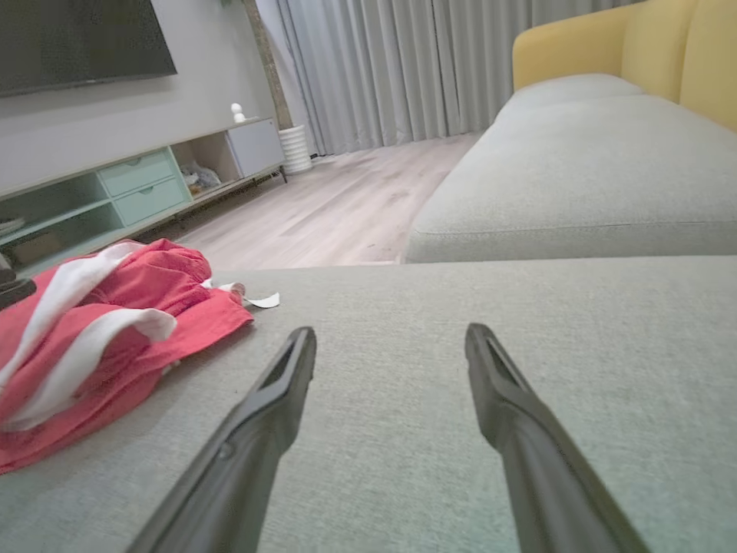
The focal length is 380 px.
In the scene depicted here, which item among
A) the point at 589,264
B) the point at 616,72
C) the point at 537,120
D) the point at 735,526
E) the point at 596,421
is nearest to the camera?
the point at 735,526

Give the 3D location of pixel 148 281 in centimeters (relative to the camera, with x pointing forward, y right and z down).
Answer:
(31.6, -17.9, 0.5)

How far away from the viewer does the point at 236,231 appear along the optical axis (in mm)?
2112

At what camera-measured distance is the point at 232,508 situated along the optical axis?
59 millimetres

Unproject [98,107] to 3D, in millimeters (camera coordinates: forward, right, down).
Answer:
(2190, -1489, -929)

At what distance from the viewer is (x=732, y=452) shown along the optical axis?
13.2 centimetres

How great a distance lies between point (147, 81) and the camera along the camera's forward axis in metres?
2.437

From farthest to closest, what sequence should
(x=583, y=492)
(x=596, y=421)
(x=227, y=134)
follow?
(x=227, y=134)
(x=596, y=421)
(x=583, y=492)

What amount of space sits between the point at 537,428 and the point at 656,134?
2.675 feet

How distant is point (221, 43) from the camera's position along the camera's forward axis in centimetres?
294.9

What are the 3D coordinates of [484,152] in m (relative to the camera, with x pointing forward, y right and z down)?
(0.847, 0.255, -0.272)

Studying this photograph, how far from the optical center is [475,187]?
61.9 cm

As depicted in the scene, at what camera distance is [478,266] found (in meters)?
0.353

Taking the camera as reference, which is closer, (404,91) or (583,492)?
(583,492)

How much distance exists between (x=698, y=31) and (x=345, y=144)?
122.79 inches

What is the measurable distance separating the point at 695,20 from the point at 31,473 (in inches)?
63.29

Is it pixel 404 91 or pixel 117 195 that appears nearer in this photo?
pixel 117 195

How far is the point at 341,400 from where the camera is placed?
0.211m

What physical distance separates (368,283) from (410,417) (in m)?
0.187

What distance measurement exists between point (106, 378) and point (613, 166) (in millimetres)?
646

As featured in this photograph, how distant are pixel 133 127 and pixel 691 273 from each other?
2.797m

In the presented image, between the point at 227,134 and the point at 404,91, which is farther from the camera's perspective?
the point at 404,91

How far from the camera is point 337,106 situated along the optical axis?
3703mm
